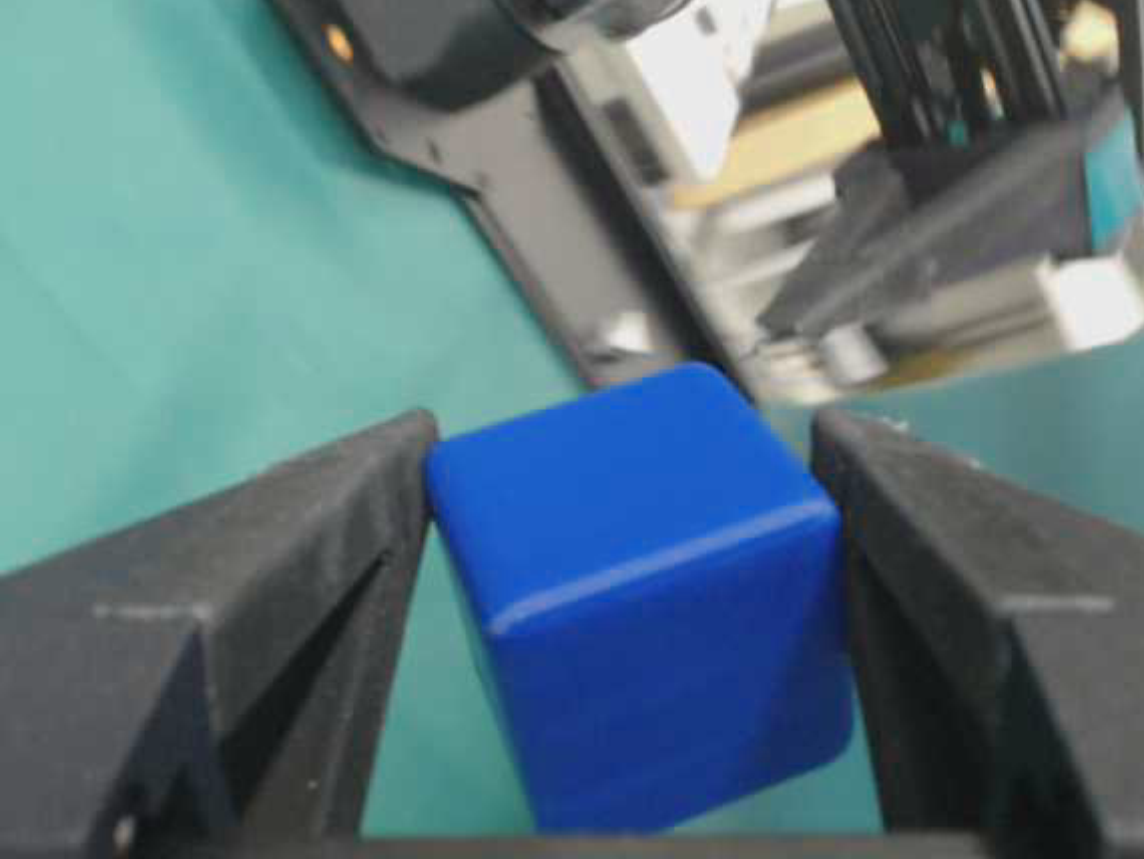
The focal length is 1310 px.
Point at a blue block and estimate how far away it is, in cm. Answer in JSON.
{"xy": [645, 542], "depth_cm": 11.8}
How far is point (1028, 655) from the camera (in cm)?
8.1
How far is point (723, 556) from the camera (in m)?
0.117
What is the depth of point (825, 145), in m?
1.706
